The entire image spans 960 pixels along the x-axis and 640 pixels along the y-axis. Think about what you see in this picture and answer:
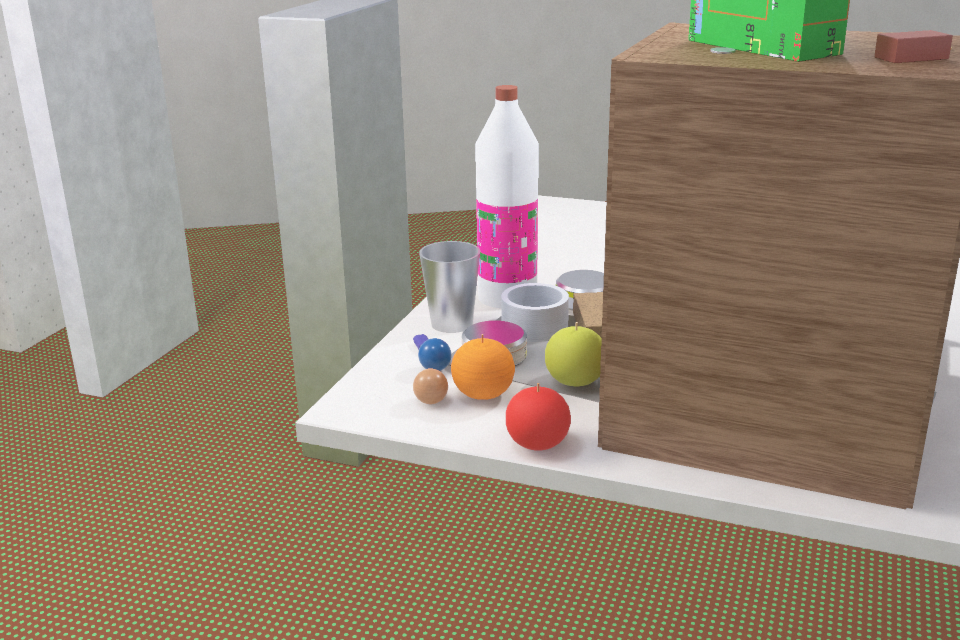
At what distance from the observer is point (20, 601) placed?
222.8 cm

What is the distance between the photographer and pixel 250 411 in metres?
2.97

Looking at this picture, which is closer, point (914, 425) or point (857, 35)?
point (914, 425)

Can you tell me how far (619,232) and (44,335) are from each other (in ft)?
9.45

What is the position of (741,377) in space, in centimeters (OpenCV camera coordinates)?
(26.4, 5.8, 104.4)

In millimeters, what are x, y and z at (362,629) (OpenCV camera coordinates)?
(-242, 638, 2130)

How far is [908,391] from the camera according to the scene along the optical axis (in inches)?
38.67

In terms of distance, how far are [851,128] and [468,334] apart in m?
0.58

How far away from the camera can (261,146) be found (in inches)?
171.13

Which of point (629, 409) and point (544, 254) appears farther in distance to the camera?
point (544, 254)

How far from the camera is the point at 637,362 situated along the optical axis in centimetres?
108.3

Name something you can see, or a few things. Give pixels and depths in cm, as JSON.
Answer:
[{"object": "ball", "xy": [430, 386], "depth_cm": 122.0}]

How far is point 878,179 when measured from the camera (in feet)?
3.01

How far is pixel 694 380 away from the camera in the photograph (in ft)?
3.50

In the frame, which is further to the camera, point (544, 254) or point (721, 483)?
point (544, 254)

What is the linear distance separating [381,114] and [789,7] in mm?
1701

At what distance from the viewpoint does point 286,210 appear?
8.035ft

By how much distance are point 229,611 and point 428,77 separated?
2721 millimetres
